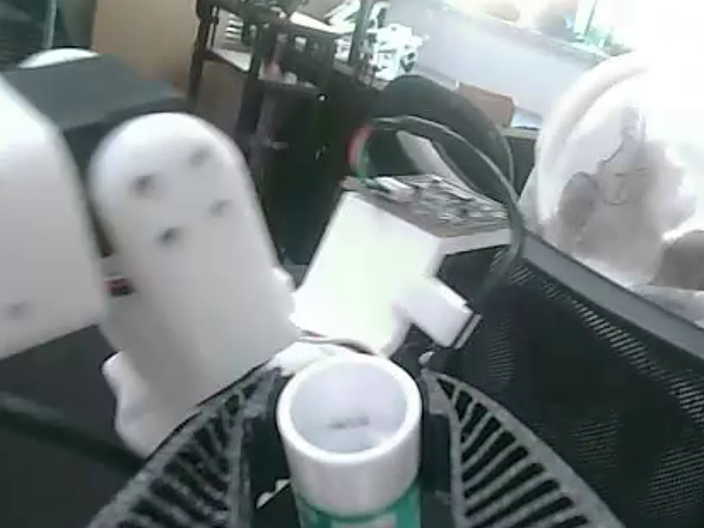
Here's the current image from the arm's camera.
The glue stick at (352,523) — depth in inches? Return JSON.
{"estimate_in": 5.1}
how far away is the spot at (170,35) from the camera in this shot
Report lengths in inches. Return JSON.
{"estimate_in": 136.9}
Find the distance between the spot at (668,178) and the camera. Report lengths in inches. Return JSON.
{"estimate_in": 20.1}
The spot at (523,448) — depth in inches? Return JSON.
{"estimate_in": 4.3}
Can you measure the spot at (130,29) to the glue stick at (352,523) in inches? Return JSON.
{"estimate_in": 143.4}
